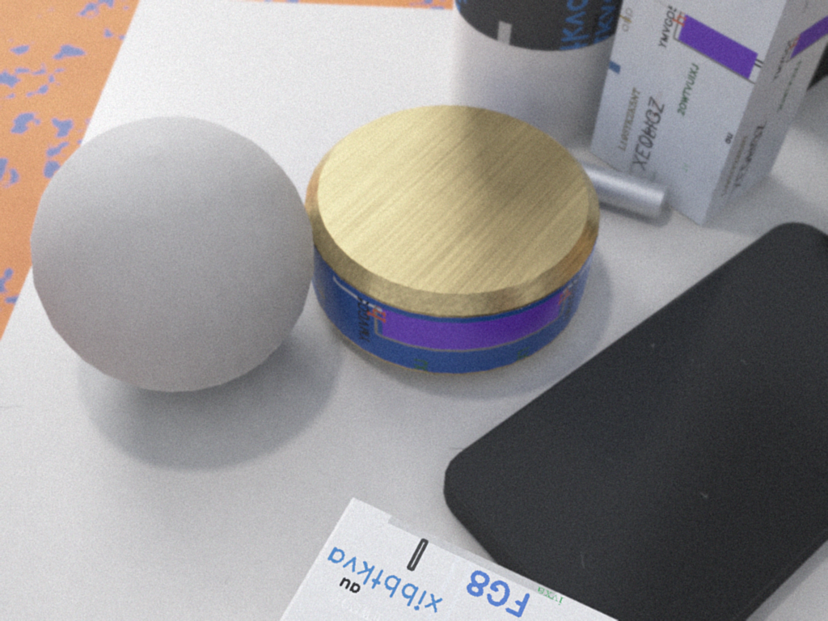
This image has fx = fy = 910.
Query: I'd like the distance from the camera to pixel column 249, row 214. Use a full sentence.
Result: The camera is separated from pixel column 249, row 214 by 21.5 cm.
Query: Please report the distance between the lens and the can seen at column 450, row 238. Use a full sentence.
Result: The depth at the can seen at column 450, row 238 is 24.8 cm.
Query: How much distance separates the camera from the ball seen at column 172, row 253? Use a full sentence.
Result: From where the picture was taken, the ball seen at column 172, row 253 is about 20.6 cm away.
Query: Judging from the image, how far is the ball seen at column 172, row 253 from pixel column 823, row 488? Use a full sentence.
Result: From the ball seen at column 172, row 253 to pixel column 823, row 488 it is 17.1 cm.
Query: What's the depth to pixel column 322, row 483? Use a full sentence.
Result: Along the camera's viewing axis, pixel column 322, row 483 is 24.0 cm out.
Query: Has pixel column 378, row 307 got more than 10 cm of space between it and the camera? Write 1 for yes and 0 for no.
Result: 1
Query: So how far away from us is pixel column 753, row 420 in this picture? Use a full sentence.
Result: The depth at pixel column 753, row 420 is 24.5 cm.
